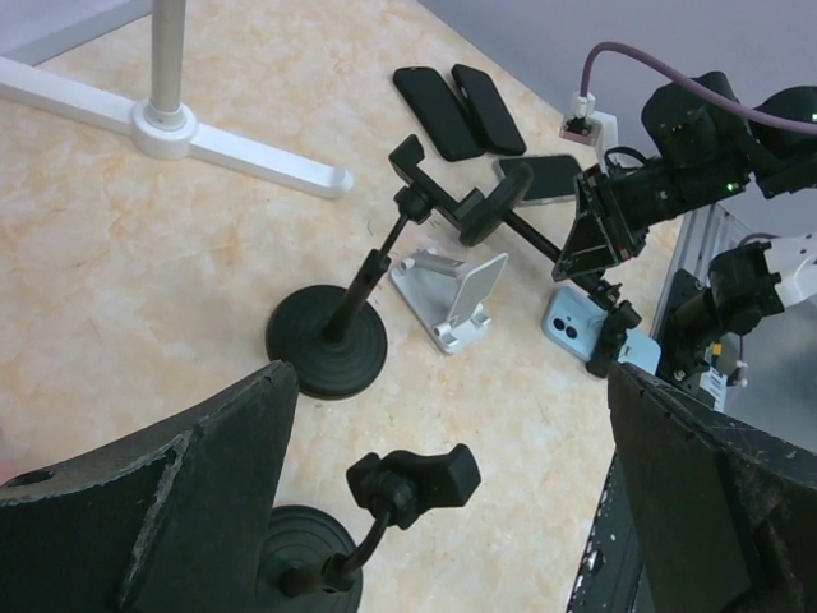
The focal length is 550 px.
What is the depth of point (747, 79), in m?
0.786
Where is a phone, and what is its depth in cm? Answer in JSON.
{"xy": [423, 88], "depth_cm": 72.8}
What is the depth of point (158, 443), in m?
0.089
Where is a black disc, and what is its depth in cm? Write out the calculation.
Pixel: (337, 367)
Endpoints: (287, 297), (370, 384)
Apparent size = sqrt((370 - 287)^2 + (384 - 297)^2) = 120 px
Actual size ≈ 11.0 cm
Distance from the camera = focal length * actual size / apparent size = 550 * 11.0 / 120 = 50.4 cm
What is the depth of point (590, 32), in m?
0.837
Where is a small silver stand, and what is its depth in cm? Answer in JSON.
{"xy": [438, 275], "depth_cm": 60.0}
